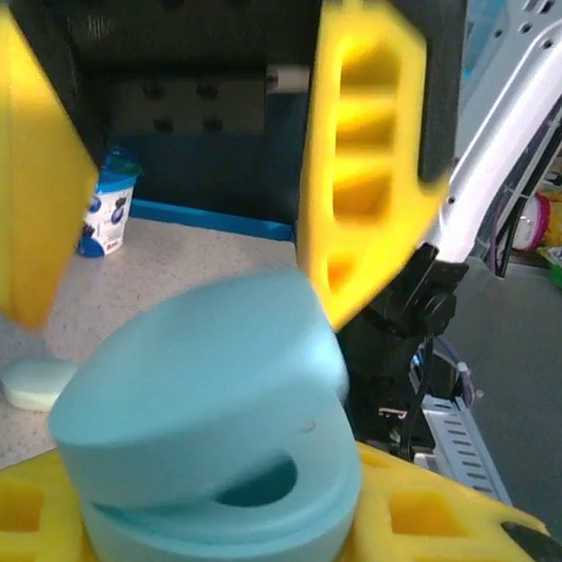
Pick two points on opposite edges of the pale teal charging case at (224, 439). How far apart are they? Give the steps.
Physical size ≈ 4.0 cm
Edges: (65, 465), (346, 420)
Size in the image = √((346 - 65)² + (465 - 420)²) = 285 px
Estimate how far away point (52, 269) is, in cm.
11.5
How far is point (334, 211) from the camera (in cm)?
9.7
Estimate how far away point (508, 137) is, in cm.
32.7
